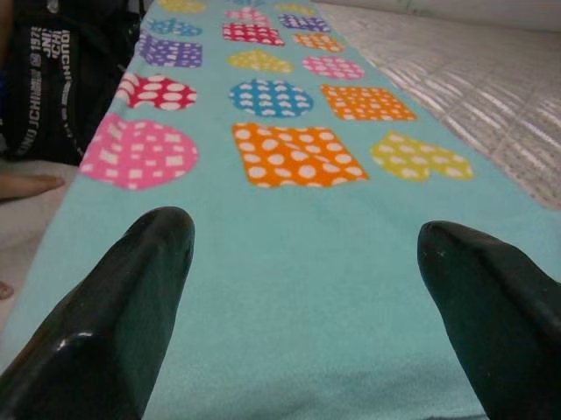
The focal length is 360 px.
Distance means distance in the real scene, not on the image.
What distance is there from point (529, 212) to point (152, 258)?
44.2 centimetres

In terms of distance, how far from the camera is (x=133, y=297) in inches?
2.50

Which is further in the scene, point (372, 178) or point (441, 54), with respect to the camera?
point (441, 54)

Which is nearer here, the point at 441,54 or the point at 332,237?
the point at 332,237

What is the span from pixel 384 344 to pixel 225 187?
0.671 feet

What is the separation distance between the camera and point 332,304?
0.847 feet

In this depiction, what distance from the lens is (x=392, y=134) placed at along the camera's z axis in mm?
505

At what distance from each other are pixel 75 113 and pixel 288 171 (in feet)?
2.669

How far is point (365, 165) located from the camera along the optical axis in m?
0.422

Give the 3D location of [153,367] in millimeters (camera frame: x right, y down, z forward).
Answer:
(-27, 34, 75)

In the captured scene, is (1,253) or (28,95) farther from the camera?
(28,95)

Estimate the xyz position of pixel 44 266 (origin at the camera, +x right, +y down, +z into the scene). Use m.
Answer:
(-0.170, 0.042, 0.253)

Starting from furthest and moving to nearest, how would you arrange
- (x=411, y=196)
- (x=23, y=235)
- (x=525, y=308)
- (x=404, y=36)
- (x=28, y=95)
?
(x=404, y=36) > (x=28, y=95) > (x=23, y=235) > (x=411, y=196) > (x=525, y=308)

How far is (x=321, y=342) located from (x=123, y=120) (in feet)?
1.169

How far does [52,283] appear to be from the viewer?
0.244m

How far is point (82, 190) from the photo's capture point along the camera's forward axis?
0.318m

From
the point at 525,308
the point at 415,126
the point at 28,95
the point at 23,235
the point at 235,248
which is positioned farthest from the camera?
the point at 28,95

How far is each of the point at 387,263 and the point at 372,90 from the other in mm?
445

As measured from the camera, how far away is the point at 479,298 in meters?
0.072

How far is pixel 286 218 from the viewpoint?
1.076 feet

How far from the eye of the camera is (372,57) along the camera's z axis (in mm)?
830

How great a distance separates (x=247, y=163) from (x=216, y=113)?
0.132 m

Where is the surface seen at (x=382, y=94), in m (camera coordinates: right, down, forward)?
(0.184, -0.206, 0.636)
